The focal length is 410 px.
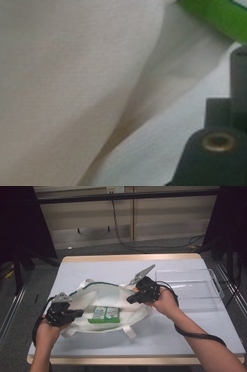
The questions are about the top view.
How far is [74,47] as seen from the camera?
0.14 meters

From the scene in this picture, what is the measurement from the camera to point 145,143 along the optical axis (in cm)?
14.7

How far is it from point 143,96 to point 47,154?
46 millimetres

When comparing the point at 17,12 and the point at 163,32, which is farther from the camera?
the point at 163,32

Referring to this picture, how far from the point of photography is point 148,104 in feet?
0.54

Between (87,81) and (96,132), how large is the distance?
18mm

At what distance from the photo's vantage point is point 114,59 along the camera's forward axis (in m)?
0.14

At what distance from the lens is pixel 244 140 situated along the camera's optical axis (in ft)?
0.24

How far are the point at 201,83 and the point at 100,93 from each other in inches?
1.43

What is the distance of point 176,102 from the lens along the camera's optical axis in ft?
0.49

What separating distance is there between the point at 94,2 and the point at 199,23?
0.07m

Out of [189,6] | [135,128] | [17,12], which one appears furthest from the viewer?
[189,6]

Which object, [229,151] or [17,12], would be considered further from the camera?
[17,12]

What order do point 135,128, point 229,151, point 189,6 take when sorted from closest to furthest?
1. point 229,151
2. point 135,128
3. point 189,6

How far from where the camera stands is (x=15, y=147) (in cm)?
13.3

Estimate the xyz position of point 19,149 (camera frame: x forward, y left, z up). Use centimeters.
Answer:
(13.4, 2.9, -1.6)

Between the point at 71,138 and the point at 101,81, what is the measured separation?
0.02 meters

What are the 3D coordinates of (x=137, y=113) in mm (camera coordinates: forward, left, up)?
(162, -6, -8)

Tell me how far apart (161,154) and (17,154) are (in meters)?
0.04

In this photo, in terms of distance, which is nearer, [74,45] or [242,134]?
[242,134]

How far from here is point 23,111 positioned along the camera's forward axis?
0.435 feet

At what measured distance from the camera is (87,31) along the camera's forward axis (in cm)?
13.6

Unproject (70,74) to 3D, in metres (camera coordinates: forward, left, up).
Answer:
(0.136, 0.016, 0.006)
